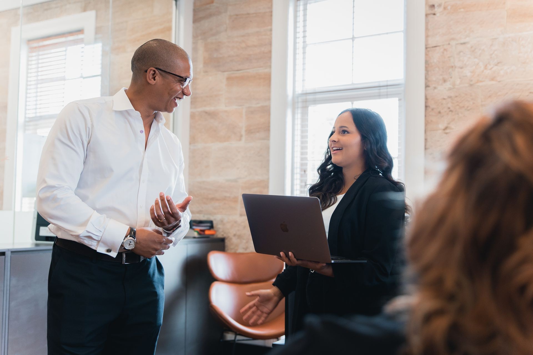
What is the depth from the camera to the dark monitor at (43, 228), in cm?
262.9
